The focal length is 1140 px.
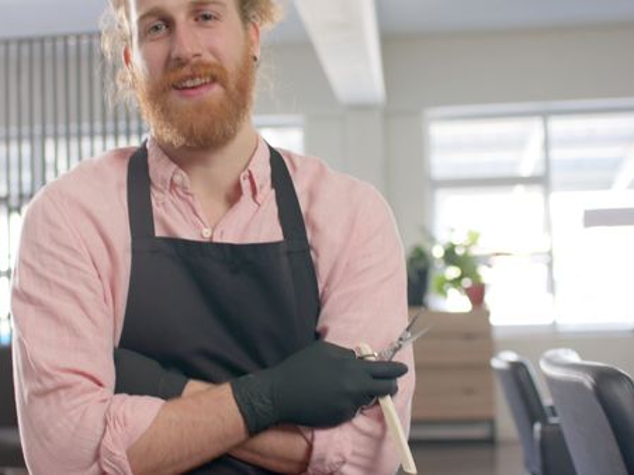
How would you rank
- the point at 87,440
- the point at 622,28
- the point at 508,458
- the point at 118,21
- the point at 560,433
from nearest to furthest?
the point at 87,440
the point at 118,21
the point at 560,433
the point at 508,458
the point at 622,28

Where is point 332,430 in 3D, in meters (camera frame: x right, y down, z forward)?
(0.02, 0.23, 1.34)

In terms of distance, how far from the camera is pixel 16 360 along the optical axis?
1396 mm

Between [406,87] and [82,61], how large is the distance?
2.79 metres

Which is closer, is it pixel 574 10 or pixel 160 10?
pixel 160 10

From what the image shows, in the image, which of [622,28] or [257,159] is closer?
[257,159]

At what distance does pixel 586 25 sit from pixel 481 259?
2.17 metres

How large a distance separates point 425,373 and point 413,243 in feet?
4.71

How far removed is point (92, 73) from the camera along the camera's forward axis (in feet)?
30.9

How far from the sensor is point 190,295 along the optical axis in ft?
4.63

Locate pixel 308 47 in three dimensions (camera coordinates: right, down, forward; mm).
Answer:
(-73, -1654, 9885)

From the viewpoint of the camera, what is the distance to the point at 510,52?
975 centimetres

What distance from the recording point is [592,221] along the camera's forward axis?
32.7 feet

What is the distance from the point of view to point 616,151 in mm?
10061

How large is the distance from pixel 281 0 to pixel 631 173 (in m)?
8.77

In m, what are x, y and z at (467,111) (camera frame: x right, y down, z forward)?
(1.31, -1.10, 9.98)

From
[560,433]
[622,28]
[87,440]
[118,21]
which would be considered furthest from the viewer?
[622,28]

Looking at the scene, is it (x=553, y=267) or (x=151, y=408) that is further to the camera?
(x=553, y=267)

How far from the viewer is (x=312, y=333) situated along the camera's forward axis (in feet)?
4.72

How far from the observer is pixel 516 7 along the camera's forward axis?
8958 millimetres

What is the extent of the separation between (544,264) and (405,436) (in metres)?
8.79

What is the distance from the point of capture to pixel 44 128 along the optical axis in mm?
8698

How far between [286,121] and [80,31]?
6.49ft
